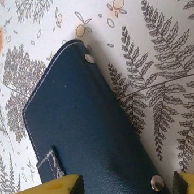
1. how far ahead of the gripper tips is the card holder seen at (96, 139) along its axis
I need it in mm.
21 millimetres
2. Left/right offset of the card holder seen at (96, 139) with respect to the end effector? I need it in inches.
0.6 inches to the left
